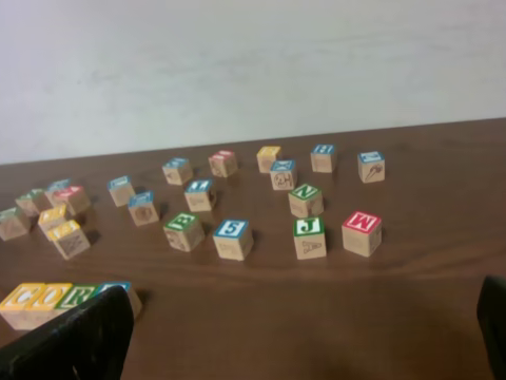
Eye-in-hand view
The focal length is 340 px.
Right now, the yellow-faced cube at (66, 235) is 0.404 meters from the gripper tips.
